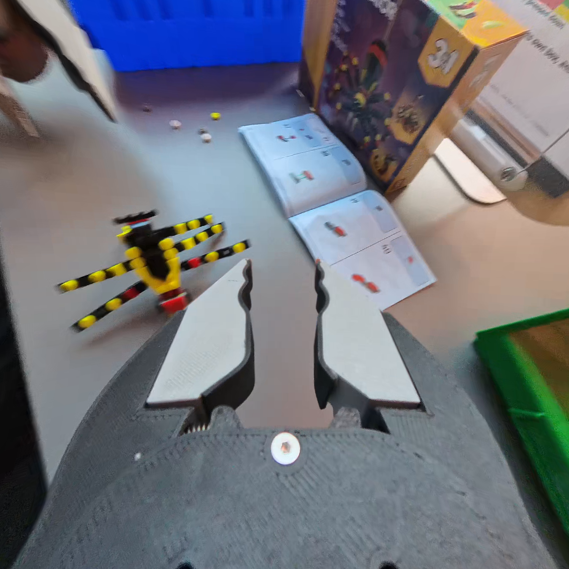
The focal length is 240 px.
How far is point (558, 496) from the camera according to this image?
168mm

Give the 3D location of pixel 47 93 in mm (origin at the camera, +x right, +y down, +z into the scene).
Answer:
(-287, -231, 289)

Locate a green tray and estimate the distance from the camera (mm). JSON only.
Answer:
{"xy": [529, 378], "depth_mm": 174}

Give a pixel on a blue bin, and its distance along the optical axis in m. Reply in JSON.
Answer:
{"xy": [191, 33], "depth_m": 0.289}

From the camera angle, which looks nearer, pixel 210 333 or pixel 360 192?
pixel 210 333

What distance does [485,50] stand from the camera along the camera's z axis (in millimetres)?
153

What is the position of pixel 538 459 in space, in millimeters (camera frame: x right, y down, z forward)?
(188, 130, 177)

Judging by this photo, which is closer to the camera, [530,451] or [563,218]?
[530,451]

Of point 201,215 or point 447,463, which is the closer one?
point 447,463

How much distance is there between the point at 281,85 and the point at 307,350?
0.35 metres

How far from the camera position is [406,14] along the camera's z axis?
6.88 inches

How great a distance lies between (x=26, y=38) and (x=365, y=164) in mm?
341

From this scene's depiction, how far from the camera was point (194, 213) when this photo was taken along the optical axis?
0.25 meters

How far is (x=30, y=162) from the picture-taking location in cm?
25.6

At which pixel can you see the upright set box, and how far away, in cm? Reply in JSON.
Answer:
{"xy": [394, 92], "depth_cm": 21.0}

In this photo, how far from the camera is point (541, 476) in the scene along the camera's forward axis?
6.93 inches

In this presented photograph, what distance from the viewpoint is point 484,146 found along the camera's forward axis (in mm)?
214

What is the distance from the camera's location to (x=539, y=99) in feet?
0.65

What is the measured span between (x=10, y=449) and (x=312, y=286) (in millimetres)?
368

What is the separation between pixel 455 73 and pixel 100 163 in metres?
0.34
